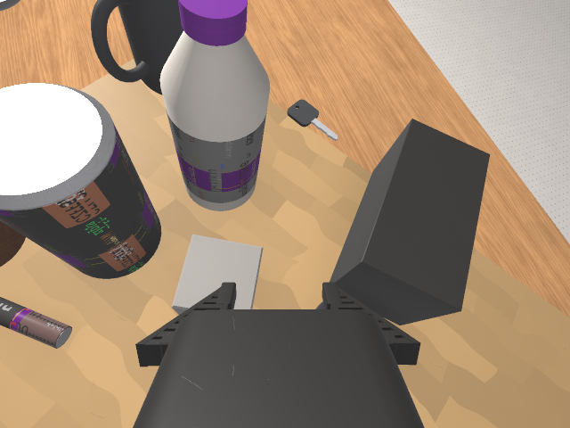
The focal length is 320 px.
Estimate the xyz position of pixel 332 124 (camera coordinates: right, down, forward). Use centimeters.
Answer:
(4.8, -9.0, 32.7)

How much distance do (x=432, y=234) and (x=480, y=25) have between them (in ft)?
7.575

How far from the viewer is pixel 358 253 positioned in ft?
0.669

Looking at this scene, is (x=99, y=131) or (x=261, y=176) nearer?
(x=99, y=131)

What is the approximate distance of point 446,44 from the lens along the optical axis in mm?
1787

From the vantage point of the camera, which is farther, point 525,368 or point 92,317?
point 525,368

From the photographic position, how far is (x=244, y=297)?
196mm

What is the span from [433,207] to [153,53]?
9.74 inches

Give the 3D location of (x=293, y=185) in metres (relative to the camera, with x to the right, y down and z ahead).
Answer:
(0.008, -0.026, 0.289)

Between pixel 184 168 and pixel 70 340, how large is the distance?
0.445 feet

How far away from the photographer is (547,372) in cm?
25.4

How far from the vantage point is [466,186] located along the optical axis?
0.222 meters

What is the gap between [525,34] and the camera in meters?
1.952

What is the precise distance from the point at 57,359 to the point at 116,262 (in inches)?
2.89

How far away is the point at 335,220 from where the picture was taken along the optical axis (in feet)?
0.922

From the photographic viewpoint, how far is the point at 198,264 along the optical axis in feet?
0.657

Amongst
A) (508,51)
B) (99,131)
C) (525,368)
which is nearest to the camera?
(99,131)
